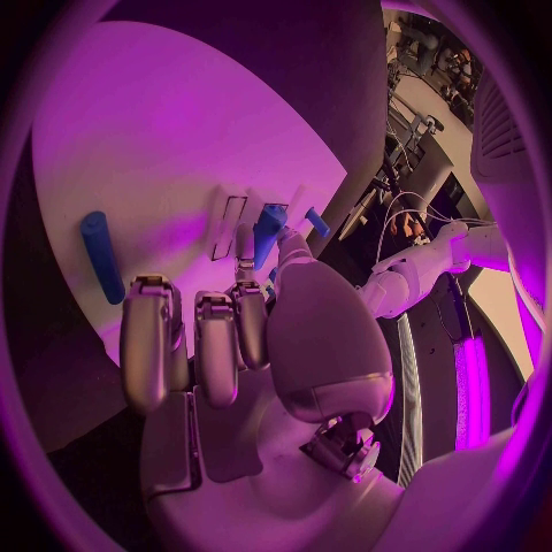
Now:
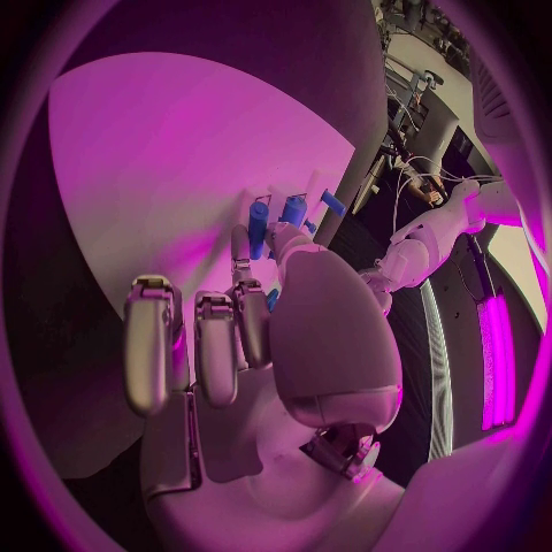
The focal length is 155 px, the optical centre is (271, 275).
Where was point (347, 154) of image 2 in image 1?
[339, 177]
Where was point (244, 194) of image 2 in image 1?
[218, 191]
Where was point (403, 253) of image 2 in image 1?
[382, 284]
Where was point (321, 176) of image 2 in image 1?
[307, 192]
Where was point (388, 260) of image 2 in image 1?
[367, 289]
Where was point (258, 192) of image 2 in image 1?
[232, 191]
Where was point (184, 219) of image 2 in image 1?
[151, 203]
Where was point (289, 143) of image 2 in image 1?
[276, 148]
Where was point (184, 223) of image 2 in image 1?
[150, 208]
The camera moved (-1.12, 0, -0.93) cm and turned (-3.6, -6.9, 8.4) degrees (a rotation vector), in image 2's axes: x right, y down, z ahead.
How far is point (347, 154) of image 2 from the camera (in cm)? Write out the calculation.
In image 1: (339, 177)
Lens distortion: too large to triangulate
Depth: about 24.5 cm
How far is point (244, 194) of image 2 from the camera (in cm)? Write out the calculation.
In image 1: (218, 191)
Lens distortion: too large to triangulate
Depth: about 11.8 cm
